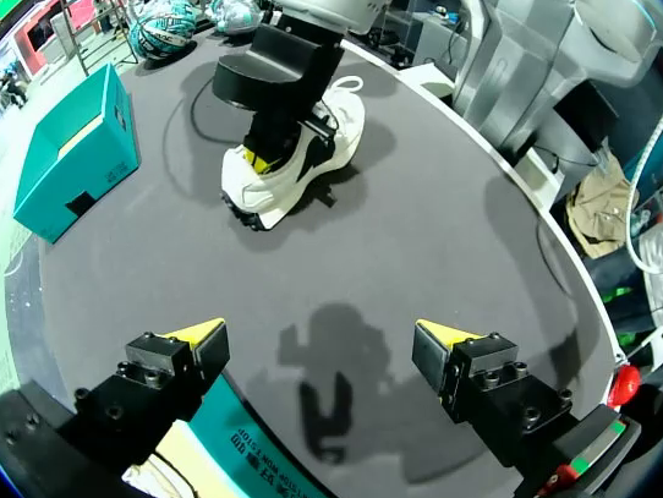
[request] Along the viewing direction, how far away is point (x=420, y=263)?
[reply] about 35.7cm
[request] Along the viewing direction, how far away is point (x=302, y=452)?
[reply] about 25.8cm
[request] Along the viewing direction, how far away is point (x=432, y=295)?
[reply] about 34.1cm
[request] Along the viewing direction, how far away is point (x=186, y=242)?
[reply] about 34.6cm
[request] Along the viewing direction, how far away is point (x=427, y=26)?
[reply] about 84.6cm
[request] Along the viewing direction, how far away is point (x=240, y=160)?
[reply] about 28.2cm
